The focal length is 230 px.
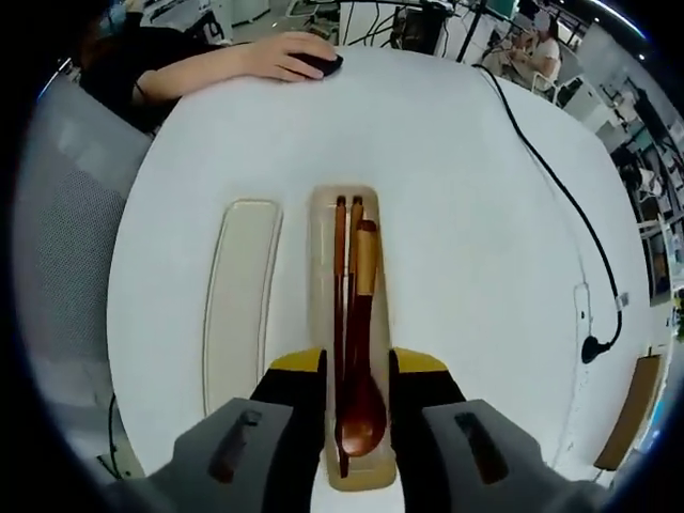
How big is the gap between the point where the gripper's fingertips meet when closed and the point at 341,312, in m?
0.034

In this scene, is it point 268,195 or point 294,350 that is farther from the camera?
point 268,195

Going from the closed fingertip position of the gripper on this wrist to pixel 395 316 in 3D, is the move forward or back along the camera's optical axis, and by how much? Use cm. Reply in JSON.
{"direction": "forward", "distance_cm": 3.2}

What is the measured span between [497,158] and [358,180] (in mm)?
178

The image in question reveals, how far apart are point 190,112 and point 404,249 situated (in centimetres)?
35.7

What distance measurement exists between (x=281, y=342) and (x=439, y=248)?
0.473 ft

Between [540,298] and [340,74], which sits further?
[340,74]

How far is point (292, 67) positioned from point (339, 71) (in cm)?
7.1

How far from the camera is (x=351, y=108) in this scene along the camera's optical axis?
225mm

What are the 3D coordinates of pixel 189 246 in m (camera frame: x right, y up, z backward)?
(-0.149, 0.003, -0.167)

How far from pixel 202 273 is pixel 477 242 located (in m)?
0.242

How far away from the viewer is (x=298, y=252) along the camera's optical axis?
0.170m

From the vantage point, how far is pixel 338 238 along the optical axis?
0.169 m

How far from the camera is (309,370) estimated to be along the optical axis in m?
0.083

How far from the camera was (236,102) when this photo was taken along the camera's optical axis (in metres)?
0.230

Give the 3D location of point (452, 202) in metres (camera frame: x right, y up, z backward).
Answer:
(0.092, 0.043, -0.192)

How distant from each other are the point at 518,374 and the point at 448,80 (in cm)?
41.1

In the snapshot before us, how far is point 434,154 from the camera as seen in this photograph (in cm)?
20.9

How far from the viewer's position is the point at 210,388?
0.429 ft

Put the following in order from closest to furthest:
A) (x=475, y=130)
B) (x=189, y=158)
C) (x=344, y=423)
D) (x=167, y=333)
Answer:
(x=344, y=423) < (x=167, y=333) < (x=189, y=158) < (x=475, y=130)

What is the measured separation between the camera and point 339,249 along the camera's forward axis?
166mm

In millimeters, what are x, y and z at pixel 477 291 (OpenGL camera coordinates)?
(104, -35, -168)

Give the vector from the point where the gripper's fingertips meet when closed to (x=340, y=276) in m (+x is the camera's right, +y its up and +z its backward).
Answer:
(-0.021, 0.036, -0.032)

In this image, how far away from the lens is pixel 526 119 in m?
0.262

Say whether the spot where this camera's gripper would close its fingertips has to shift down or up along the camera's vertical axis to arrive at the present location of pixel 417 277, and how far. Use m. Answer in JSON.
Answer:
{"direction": "up", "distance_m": 0.034}

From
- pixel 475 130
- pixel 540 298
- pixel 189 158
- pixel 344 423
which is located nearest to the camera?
pixel 344 423

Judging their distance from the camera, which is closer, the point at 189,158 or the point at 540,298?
the point at 540,298
